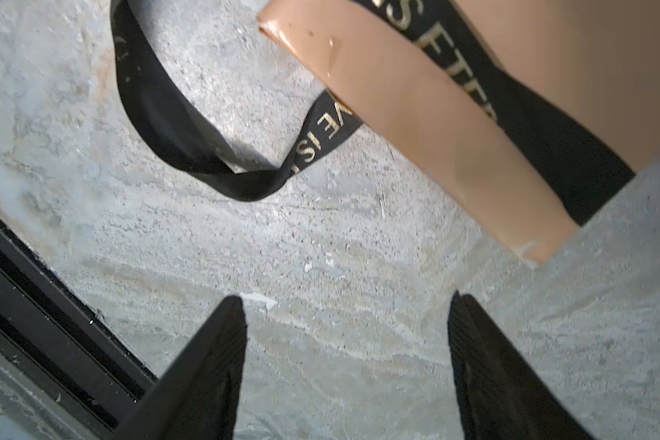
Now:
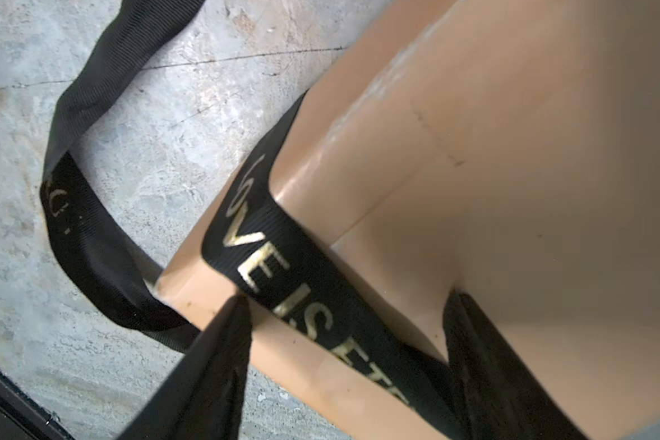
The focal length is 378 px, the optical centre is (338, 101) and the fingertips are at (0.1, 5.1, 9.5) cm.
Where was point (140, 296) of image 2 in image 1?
[196, 148]
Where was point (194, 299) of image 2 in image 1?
[294, 19]
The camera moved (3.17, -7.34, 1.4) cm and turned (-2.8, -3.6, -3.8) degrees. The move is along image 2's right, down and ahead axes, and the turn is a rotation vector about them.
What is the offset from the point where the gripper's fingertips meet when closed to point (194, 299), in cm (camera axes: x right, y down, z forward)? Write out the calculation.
In image 1: (294, 19)
Lens distortion: small
Without the rotation = (294, 19) rotated by (2.8, 3.6, 3.8) degrees = (324, -2)
Parallax in y = -2 − 299 = -301 px
Pixels from centre = -2 − 101 = -103 px
Depth = (focal length × move down − pixels from centre × move ahead) / parallax = (378 × (-7.34) − (-103) × 1.4) / (-301) = (-2774.52 − (-144.2)) / (-301) = -2630.32 / (-301) = 8.7 cm
Right of the camera ≈ -3.3 cm
Down from the camera ≈ 4.3 cm
From the fingertips = (right, down, depth) − fingertips = (-3.3, 4.3, 8.7) − (0.1, 5.1, 9.5) = (-3.4, -0.8, -0.8) cm
Would closing now pinch that exact spot? maybe
